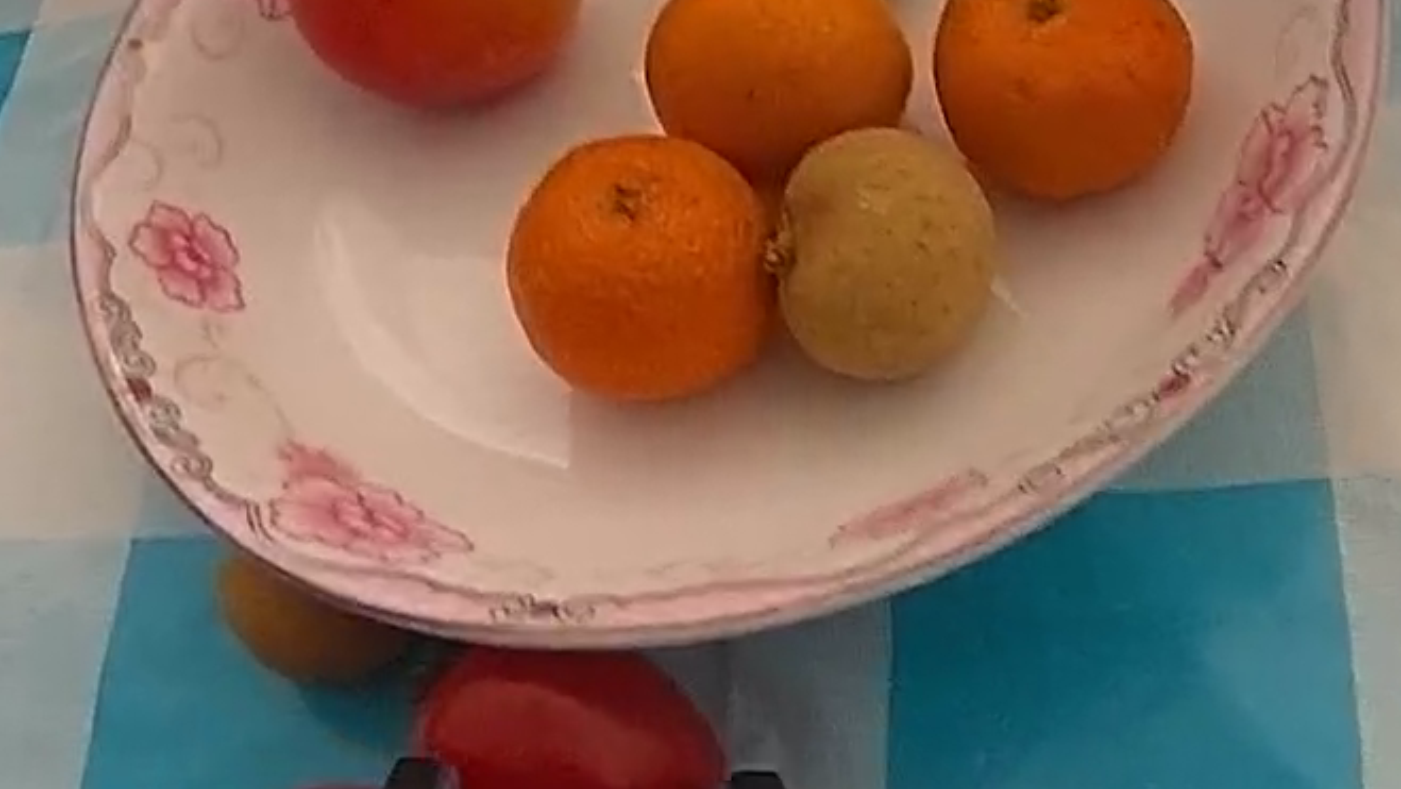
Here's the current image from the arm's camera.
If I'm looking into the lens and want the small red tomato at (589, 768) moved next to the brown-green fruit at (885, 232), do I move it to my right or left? Left
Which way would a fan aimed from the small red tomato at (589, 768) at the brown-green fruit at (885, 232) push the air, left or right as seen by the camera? Right
